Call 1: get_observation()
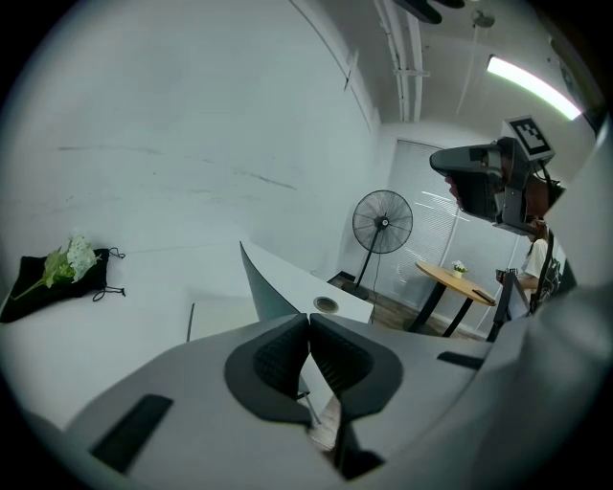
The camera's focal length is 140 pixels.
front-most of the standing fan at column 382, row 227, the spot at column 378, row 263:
The standing fan at column 382, row 227.
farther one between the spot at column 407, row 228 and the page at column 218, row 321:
The spot at column 407, row 228.
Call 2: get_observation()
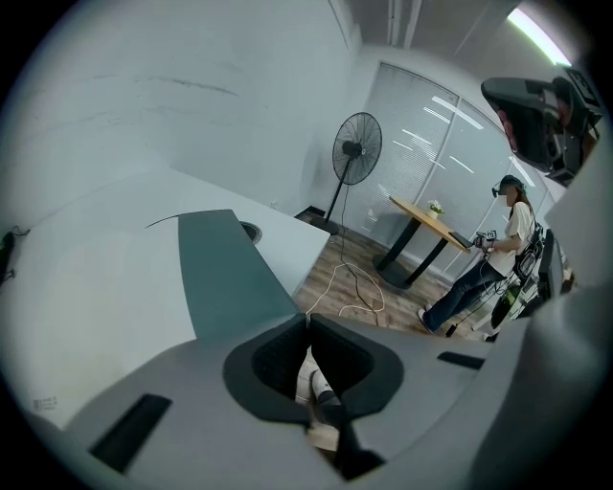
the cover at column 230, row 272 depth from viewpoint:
0.12 meters.
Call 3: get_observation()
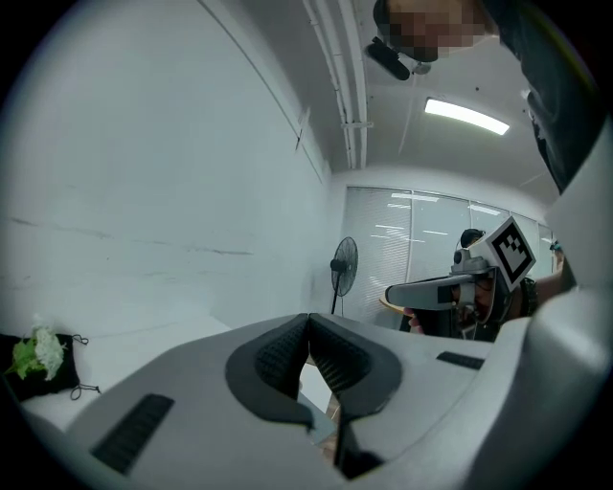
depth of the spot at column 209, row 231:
0.55 meters.
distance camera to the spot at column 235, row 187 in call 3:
0.64 meters.
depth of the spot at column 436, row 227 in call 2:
0.95 meters.
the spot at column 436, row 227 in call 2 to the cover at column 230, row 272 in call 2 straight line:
1.41 meters.
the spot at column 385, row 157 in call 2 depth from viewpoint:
1.55 meters.
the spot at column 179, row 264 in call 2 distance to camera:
0.13 meters.
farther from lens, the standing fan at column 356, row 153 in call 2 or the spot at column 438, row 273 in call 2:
The spot at column 438, row 273 in call 2.
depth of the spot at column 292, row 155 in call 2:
1.07 meters.
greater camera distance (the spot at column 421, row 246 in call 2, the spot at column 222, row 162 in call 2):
The spot at column 421, row 246 in call 2.
